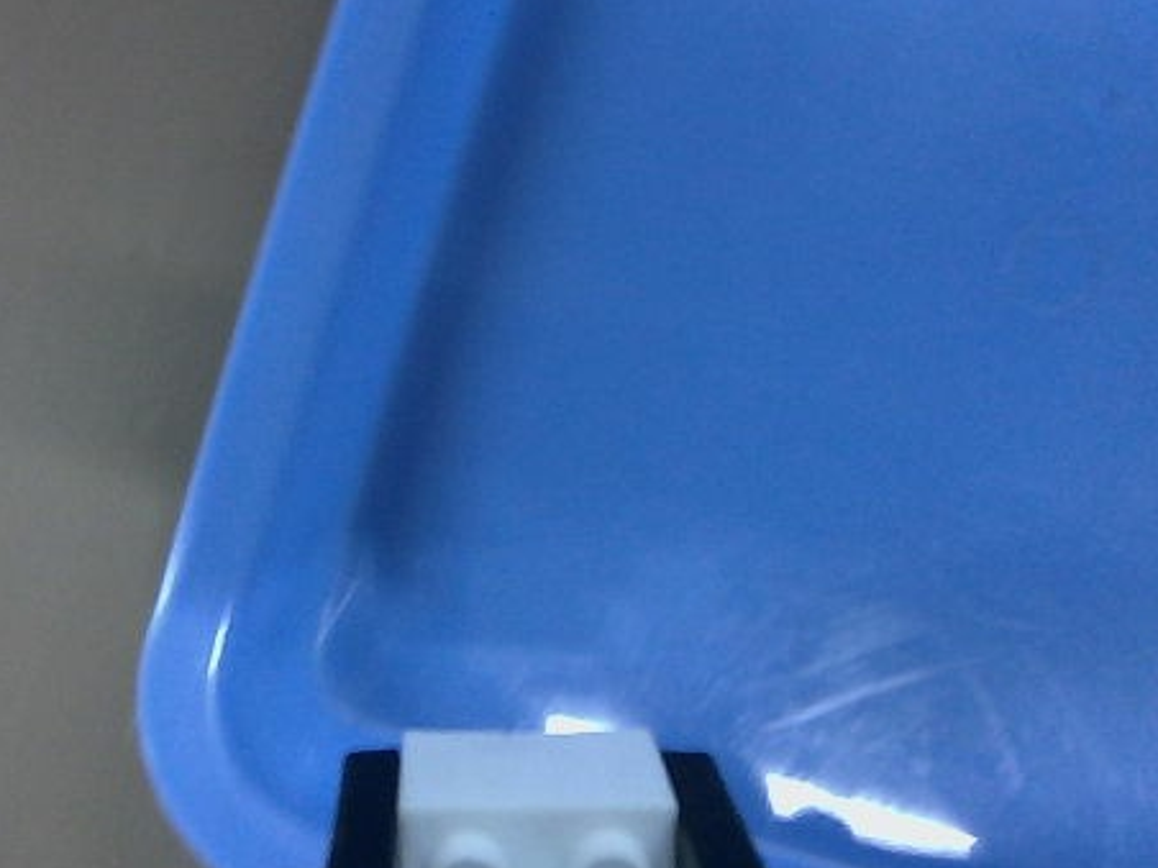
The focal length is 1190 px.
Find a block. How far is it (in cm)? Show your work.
Position in the image: (534, 851)
Opposite edges: (398, 865), (672, 865)
Span in pixels = 672 − 398 = 274 px
Physical span ≈ 3.0 cm
Depth = focal length × physical span / span in pixels = 1190 × 3.0 / 274 = 13.0 cm
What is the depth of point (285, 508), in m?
0.214
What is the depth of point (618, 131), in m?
0.221
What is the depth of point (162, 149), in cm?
22.6
